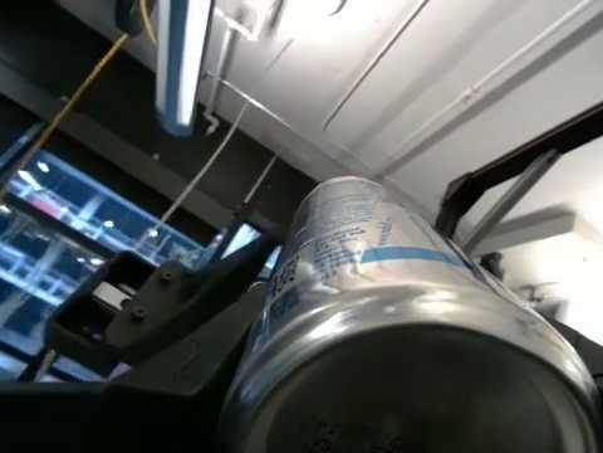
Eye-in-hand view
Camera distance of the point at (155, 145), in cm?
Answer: ~341.9 cm.
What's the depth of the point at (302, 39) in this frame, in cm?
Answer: ~245.9 cm.
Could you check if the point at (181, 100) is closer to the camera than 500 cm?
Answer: Yes.
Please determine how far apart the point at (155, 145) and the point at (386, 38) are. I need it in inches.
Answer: ~83.1 in.
